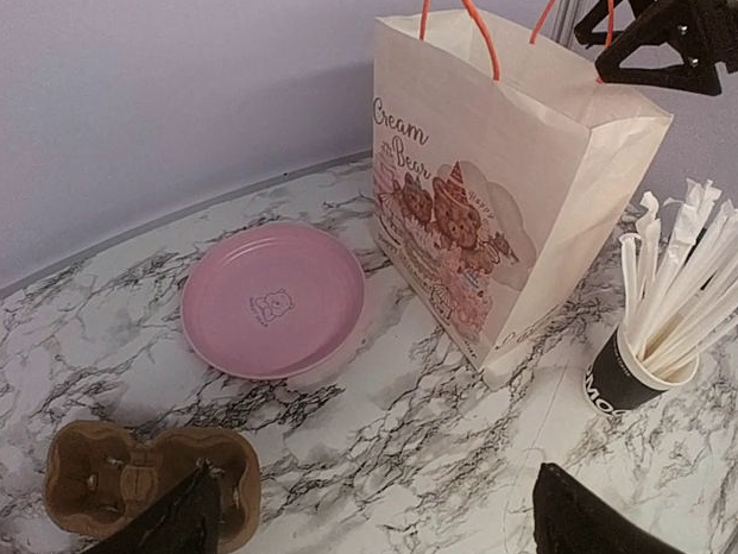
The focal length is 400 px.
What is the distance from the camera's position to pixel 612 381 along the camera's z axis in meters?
0.311

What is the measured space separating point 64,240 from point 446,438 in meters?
0.566

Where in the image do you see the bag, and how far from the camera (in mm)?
(496,218), 269 mm

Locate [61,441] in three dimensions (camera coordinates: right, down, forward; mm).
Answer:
(-286, 150, 275)

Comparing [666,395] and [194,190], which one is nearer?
[666,395]

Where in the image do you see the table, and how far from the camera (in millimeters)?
(377, 509), 300 millimeters

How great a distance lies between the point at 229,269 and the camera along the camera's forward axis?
444 millimetres

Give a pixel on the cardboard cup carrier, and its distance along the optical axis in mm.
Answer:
[109, 479], 294 mm

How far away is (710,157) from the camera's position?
0.461m

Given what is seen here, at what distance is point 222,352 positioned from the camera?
38.4cm

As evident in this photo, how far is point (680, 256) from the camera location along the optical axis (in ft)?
0.684

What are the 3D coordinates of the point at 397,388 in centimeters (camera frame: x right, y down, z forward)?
(2.7, 10.6, 37.3)

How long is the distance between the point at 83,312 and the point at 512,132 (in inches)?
19.58

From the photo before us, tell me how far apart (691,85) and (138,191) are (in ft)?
1.990

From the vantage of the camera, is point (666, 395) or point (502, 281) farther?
point (666, 395)

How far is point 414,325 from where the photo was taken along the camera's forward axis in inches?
16.45

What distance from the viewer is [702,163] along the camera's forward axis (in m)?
0.477

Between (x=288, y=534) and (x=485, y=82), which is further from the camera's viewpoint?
(x=288, y=534)

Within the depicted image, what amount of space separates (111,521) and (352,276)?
13.46 inches

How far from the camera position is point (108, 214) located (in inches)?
19.15
